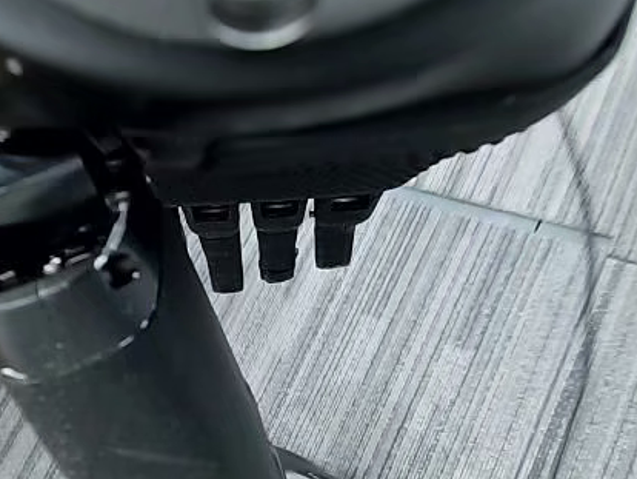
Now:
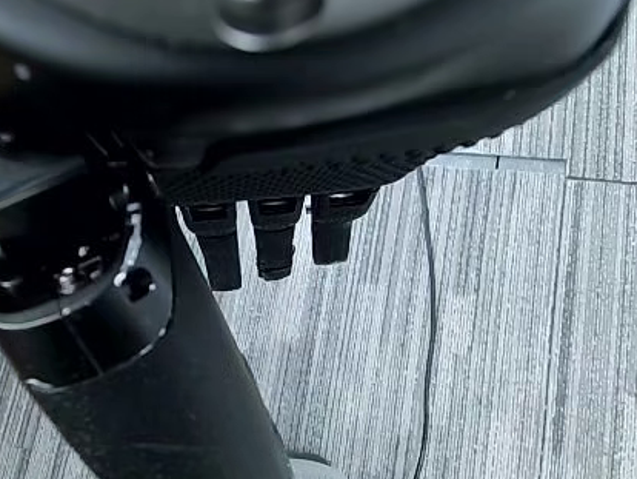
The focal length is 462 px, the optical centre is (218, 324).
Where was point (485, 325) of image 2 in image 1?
[475, 384]
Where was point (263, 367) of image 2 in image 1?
[252, 370]
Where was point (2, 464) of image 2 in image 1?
hidden
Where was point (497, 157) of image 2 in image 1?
[539, 221]
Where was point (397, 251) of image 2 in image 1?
[408, 292]
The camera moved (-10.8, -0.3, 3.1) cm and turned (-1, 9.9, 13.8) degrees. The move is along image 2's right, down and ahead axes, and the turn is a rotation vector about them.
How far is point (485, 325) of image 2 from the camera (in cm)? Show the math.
Same point in image 1: (475, 384)
Lens distortion: small
Corrected for the turn = (475, 384) rotated by (1, -9.9, -13.8) degrees = (384, 323)
Shift in x = 384 - 485 = -101 px
Pixels from centre = 384 - 218 = 166 px
Depth = (focal length * move right - pixels from centre * move ahead) / shift = (462 * (-10.8) - 166 * 3.1) / (-101) = (-4989.6 - 514.6) / (-101) = -5504.2 / (-101) = 54.5 cm
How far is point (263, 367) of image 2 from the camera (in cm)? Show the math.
Same point in image 1: (252, 370)
Lens distortion: small
Corrected for the turn = (252, 370) rotated by (1, -9.9, -13.8) degrees = (182, 362)
Shift in x = 182 - 263 = -81 px
Pixels from centre = 182 - 218 = -36 px
Depth = (focal length * move right - pixels from centre * move ahead) / shift = (462 * (-10.8) - (-36) * 3.1) / (-81) = (-4989.6 - (-111.6)) / (-81) = -4878 / (-81) = 60.2 cm
